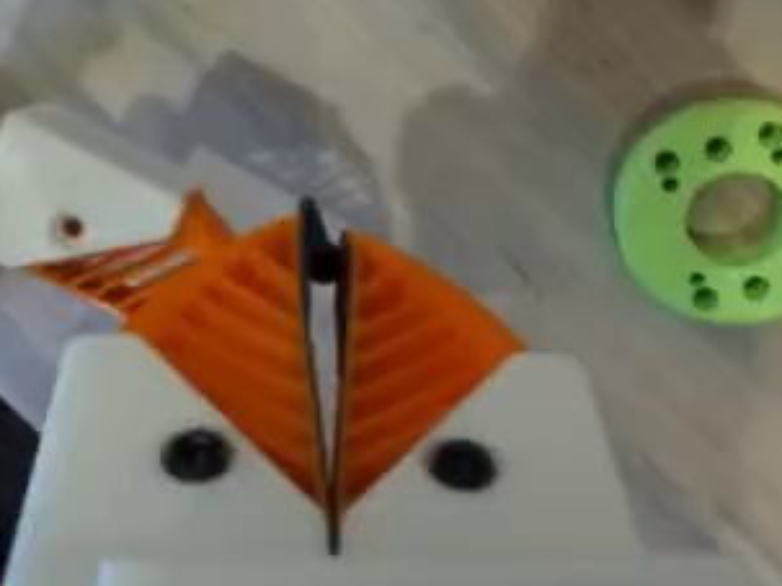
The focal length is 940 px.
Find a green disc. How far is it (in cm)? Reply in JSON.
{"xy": [754, 274], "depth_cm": 37.3}
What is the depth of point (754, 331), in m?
0.392
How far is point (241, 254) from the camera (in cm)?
17.7
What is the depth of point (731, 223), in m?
0.378
